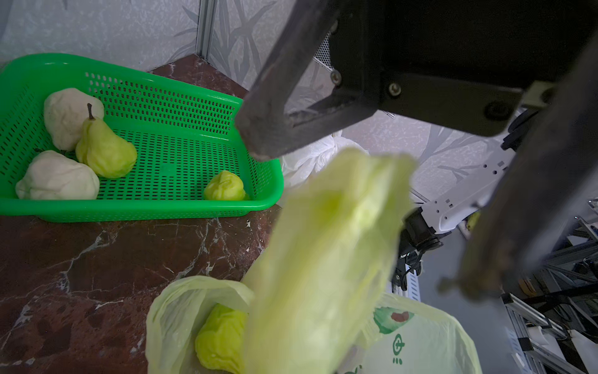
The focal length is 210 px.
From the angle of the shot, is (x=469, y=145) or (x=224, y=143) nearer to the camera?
(x=224, y=143)

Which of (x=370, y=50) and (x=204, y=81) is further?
(x=204, y=81)

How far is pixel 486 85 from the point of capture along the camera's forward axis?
2.91 inches

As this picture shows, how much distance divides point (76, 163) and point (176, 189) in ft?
0.44

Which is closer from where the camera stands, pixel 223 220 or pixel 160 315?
pixel 160 315

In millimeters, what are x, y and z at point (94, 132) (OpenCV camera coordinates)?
(-292, -72, 301)

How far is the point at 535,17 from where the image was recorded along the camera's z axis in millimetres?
62

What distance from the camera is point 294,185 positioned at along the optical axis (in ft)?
1.39

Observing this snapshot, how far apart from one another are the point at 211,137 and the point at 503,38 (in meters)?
0.51

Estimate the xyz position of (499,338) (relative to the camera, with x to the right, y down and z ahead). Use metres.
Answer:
(0.554, 0.393, 0.575)

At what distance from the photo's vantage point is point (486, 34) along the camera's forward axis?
0.231ft

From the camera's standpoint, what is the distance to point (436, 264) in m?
0.63

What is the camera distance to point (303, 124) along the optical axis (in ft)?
0.24

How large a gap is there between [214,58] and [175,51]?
136 mm

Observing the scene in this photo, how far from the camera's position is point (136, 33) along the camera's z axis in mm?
484

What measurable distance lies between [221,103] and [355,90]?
431 mm

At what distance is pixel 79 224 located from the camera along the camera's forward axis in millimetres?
301

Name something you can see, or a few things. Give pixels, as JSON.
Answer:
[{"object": "green mesh basket", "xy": [129, 210]}]
